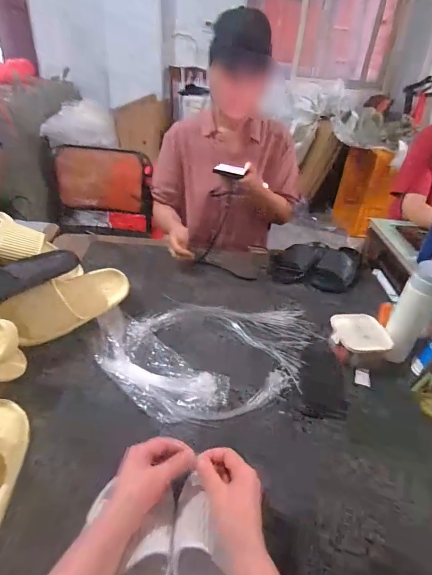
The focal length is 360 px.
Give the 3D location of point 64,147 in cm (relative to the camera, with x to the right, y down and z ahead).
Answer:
(-81.4, -75.4, 191.8)

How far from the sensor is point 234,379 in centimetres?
69.3

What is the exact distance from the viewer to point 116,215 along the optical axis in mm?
2354

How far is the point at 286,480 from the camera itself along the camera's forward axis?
550 millimetres

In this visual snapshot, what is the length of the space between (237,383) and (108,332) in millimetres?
284

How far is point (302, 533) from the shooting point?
487mm

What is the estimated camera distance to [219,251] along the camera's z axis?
117.4cm

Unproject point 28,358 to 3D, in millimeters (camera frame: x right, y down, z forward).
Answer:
(-346, 131, 669)

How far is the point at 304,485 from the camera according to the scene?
540 mm

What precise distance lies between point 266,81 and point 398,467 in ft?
3.22

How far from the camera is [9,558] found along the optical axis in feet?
1.47

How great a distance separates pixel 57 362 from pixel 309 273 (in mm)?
697

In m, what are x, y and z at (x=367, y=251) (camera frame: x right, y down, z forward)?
(0.478, -0.115, 1.117)

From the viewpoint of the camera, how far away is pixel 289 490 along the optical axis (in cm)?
53.6

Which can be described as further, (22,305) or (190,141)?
(190,141)

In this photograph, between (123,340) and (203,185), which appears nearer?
(123,340)

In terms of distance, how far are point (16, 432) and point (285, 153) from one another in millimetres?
1026

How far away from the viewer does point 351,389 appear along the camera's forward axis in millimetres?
712

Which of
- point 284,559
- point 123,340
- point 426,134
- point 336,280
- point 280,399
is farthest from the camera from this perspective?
point 426,134

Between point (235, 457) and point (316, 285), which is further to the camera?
point (316, 285)

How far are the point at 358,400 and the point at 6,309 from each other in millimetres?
704

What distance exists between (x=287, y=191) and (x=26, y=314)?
871 mm

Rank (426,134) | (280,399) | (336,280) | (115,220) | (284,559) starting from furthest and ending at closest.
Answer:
(115,220)
(426,134)
(336,280)
(280,399)
(284,559)
